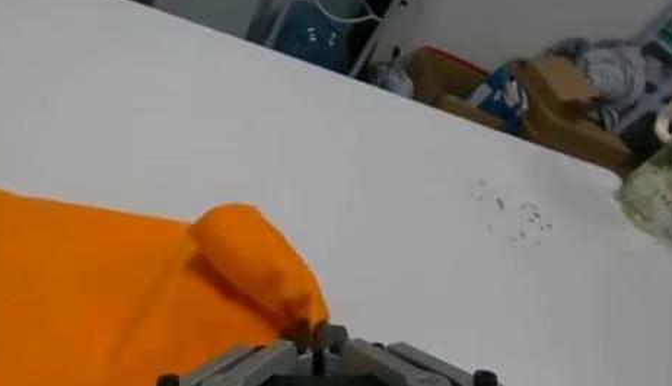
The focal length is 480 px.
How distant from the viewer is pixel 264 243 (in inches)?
10.36

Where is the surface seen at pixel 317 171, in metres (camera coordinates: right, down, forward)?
(-0.018, -0.019, 0.421)

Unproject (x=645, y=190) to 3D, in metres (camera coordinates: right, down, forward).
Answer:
(0.407, -0.003, 0.676)

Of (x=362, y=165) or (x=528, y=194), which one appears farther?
(x=528, y=194)

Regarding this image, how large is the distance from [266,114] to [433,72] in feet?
5.93

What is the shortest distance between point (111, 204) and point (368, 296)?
190 mm

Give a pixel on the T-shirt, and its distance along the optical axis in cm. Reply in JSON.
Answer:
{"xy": [37, 309], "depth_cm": 23.7}

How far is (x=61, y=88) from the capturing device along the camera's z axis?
1.096ft

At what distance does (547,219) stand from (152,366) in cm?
47.4

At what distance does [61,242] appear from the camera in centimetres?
25.4

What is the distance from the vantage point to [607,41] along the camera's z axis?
7.566 feet

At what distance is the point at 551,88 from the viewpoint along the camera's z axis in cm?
207.2

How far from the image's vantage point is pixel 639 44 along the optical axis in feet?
7.72

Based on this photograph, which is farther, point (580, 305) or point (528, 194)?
point (528, 194)

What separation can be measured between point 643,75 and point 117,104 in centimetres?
249.3

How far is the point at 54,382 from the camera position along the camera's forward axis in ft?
0.68

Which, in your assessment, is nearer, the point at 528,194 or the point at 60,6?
the point at 60,6

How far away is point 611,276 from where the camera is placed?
560 millimetres
